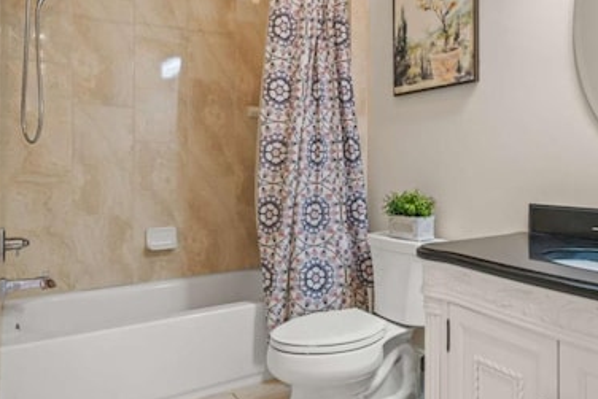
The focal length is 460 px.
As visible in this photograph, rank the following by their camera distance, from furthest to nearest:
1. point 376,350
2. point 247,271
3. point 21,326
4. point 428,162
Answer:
point 247,271
point 21,326
point 428,162
point 376,350

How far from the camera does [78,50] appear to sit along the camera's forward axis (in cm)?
254

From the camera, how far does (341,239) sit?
225 centimetres

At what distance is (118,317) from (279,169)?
1.19 m

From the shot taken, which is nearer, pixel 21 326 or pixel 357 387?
pixel 357 387

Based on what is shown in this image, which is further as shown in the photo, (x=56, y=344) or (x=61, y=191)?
(x=61, y=191)

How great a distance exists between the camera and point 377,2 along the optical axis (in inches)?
88.5

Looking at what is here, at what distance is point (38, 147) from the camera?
2.51m

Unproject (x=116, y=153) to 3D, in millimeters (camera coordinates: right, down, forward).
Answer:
(-954, -260, 2658)

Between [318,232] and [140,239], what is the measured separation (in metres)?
1.08

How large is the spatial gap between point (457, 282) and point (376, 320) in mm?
668

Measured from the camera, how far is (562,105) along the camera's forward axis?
55.6 inches

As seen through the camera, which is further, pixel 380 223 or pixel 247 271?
pixel 247 271

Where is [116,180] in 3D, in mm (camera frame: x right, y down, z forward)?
(-952, -115, 2667)

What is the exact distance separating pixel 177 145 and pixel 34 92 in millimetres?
709

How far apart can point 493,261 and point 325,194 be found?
1.21 m

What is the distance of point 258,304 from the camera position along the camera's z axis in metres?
2.38

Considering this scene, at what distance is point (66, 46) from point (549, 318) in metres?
2.54

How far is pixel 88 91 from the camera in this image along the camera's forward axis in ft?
8.45

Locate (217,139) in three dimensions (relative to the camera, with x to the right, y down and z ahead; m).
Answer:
(-0.47, -0.37, 2.87)

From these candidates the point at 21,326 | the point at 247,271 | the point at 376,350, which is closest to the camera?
the point at 376,350

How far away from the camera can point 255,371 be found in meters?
2.37

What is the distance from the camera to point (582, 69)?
1.34 m
